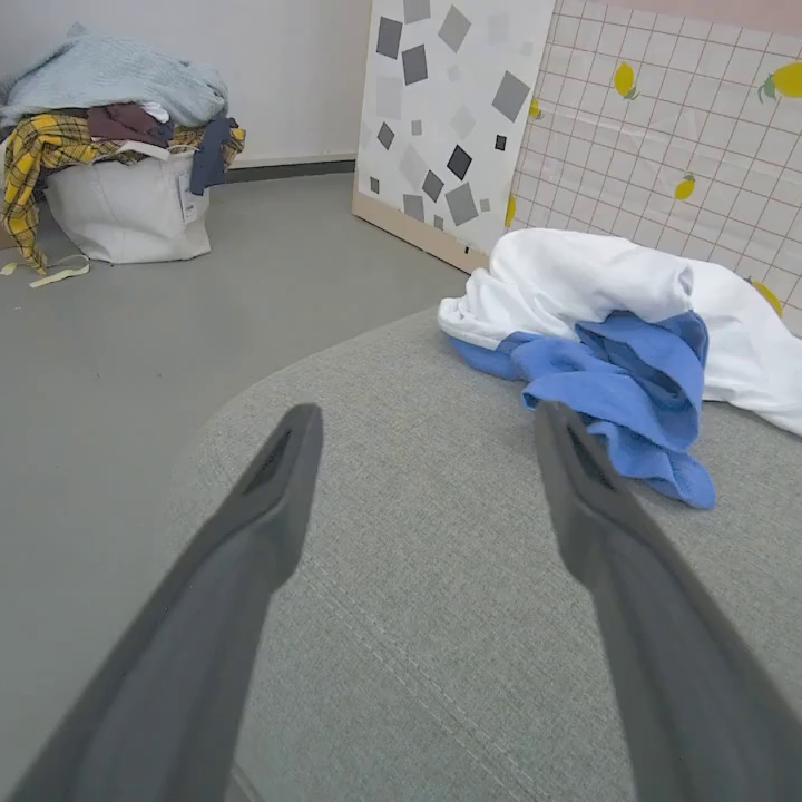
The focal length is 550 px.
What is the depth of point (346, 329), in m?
1.11
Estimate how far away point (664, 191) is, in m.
1.00
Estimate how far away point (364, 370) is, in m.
0.39
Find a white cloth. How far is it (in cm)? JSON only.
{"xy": [567, 276], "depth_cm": 35.9}
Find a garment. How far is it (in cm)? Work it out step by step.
Position in the image: (101, 70)
Edges: (11, 76), (218, 75)
Size in pixels = √((218 - 11)² + (76 - 75)²) = 207 px
Physical size ≈ 41.4 cm
Distance from the camera = focal length × physical size / size in pixels = 550 × 41.4 / 207 = 110.0 cm
